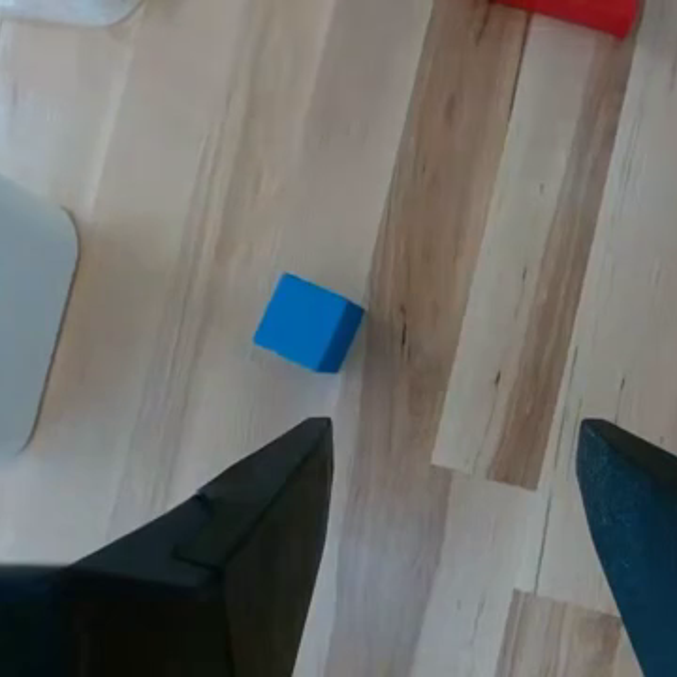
the blue block at (307, 322)_width = 4 centimeters
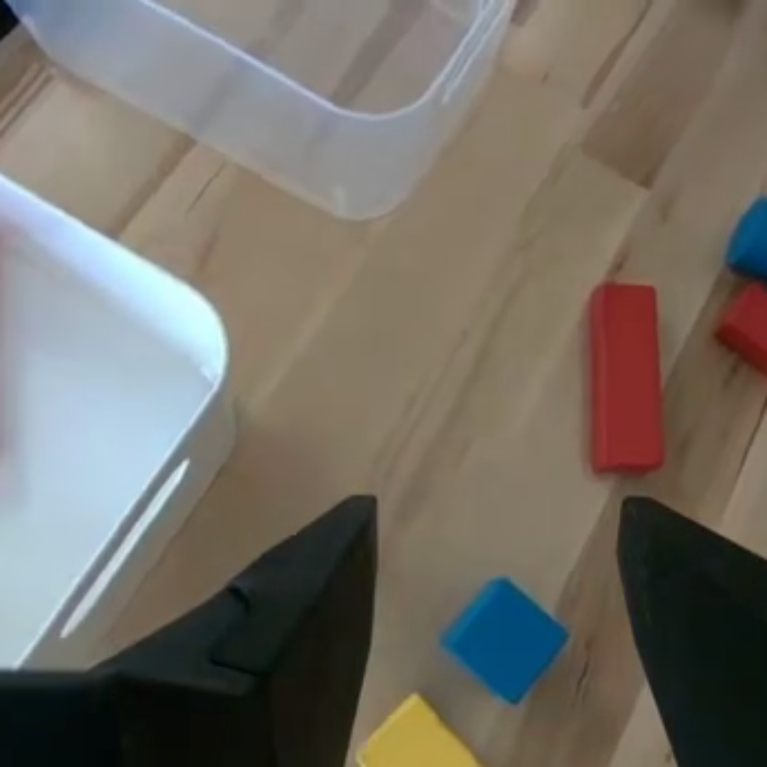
the small blue cube at (505, 638)_width = 3 centimeters
